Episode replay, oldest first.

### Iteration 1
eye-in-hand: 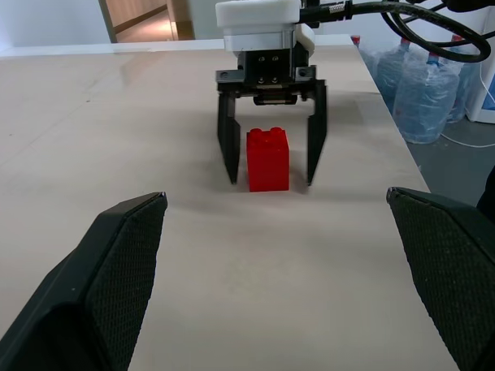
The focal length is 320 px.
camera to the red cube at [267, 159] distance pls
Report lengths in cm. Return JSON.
{"answer_cm": 23.4}

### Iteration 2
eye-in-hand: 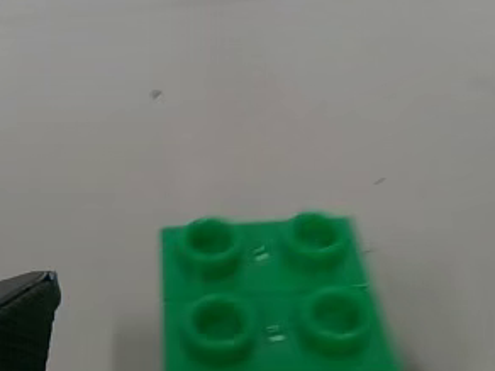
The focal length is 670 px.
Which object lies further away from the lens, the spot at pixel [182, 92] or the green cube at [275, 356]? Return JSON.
{"answer": "spot at pixel [182, 92]"}

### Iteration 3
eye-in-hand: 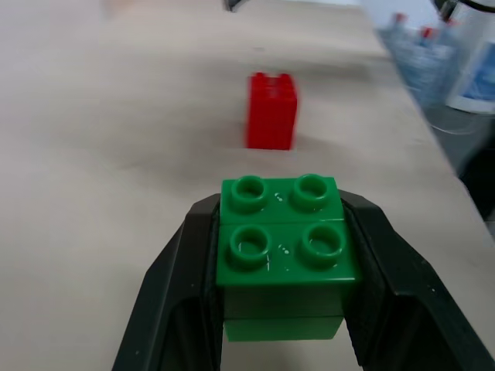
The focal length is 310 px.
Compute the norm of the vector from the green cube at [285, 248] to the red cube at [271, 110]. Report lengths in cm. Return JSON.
{"answer_cm": 13.5}

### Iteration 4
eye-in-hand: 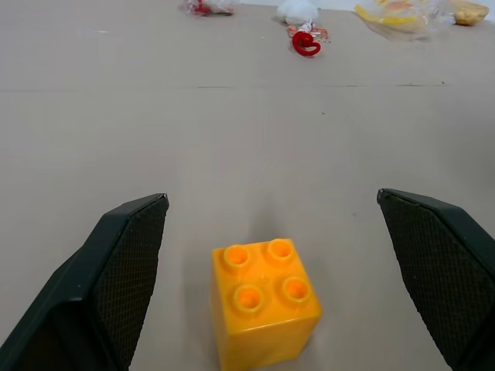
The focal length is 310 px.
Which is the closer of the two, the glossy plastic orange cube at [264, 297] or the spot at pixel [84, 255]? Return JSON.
{"answer": "spot at pixel [84, 255]"}

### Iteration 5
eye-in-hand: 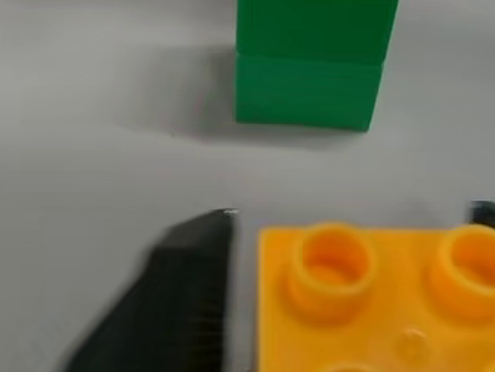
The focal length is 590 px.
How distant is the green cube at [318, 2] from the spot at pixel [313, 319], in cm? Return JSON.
{"answer_cm": 6.6}
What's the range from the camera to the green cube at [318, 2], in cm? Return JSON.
{"answer_cm": 11.0}
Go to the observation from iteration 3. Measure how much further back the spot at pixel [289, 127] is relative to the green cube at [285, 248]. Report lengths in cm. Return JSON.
{"answer_cm": 12.7}
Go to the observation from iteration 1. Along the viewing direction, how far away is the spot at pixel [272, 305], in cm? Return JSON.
{"answer_cm": 17.6}
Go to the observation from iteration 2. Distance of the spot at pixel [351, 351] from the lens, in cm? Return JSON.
{"answer_cm": 9.3}
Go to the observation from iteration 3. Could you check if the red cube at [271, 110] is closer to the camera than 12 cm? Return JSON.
{"answer": false}
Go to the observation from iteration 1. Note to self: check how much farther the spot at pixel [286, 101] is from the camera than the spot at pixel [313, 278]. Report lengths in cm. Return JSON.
{"answer_cm": 6.7}
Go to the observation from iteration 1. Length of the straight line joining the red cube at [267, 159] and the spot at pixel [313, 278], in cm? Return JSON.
{"answer_cm": 9.0}
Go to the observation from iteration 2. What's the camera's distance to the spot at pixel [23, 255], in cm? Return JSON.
{"answer_cm": 14.8}
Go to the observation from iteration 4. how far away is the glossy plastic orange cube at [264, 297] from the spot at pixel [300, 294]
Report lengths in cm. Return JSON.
{"answer_cm": 1.6}
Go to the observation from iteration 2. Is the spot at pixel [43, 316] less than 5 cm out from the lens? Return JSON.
{"answer": false}
